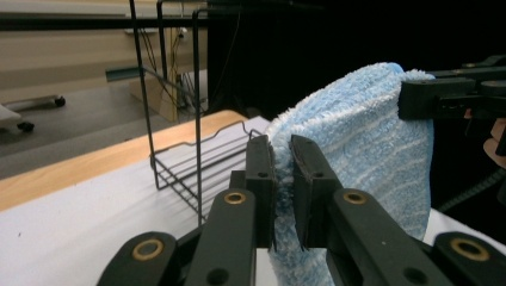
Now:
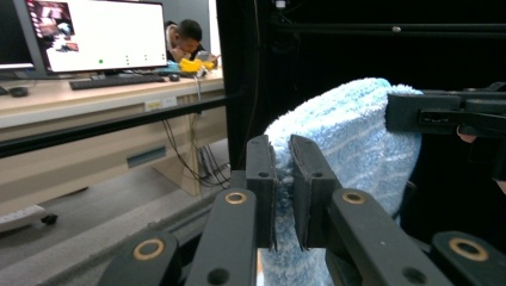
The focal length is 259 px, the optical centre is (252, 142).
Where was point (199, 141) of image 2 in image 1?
[180, 67]
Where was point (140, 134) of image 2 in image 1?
[119, 48]
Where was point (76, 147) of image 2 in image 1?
[54, 49]
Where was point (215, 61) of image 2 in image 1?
out of view
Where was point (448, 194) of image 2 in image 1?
hidden
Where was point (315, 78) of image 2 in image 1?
[297, 10]
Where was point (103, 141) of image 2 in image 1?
[81, 48]
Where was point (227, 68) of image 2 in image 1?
out of view
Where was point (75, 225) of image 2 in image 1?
[53, 135]
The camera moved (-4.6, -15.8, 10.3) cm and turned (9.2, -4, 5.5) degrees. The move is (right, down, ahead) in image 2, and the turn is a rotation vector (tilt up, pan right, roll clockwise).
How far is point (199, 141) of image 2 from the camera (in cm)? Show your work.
Same point in image 1: (180, 67)
Lens distortion: small
Corrected for the turn = (180, 67) rotated by (-9.2, 4, -5.5) degrees = (196, 117)
Parallax in y = 117 - 141 = -24 px
Pixels from centre = 117 - 142 = -25 px
Depth = (focal length * move down - pixels from centre * move ahead) / parallax = (259 * (-15.8) - (-25) * 10.3) / (-24) = (-4092.2 - (-257.5)) / (-24) = -3834.7 / (-24) = 159.8 cm
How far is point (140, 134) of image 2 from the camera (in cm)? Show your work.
Same point in image 1: (119, 48)
Lens distortion: small
Corrected for the turn = (119, 48) rotated by (-9.2, 4, -5.5) degrees = (140, 106)
Parallax in y = 106 - 134 = -28 px
Pixels from centre = 106 - 142 = -36 px
Depth = (focal length * move down - pixels from centre * move ahead) / parallax = (259 * (-15.8) - (-36) * 10.3) / (-28) = (-4092.2 - (-370.8)) / (-28) = -3721.4 / (-28) = 132.9 cm
